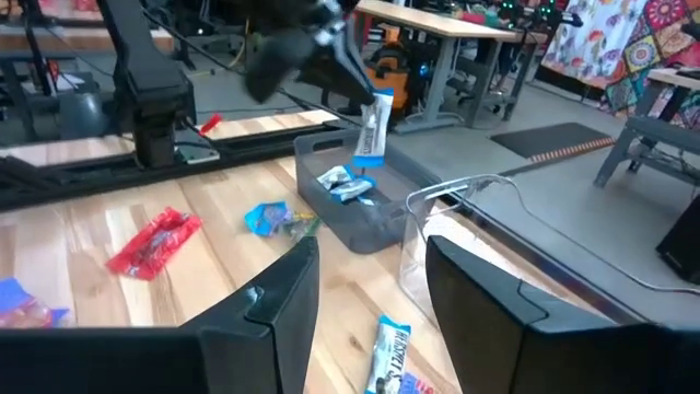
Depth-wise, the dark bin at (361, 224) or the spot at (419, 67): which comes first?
Going with the dark bin at (361, 224).

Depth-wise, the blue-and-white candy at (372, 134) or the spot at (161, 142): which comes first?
Going with the blue-and-white candy at (372, 134).

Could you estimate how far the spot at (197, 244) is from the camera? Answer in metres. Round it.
Approximately 0.43 metres.

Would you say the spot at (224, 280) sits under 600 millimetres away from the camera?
yep

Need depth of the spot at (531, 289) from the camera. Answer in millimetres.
Roughly 72 millimetres from the viewpoint.

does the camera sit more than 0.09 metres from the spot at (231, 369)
nope

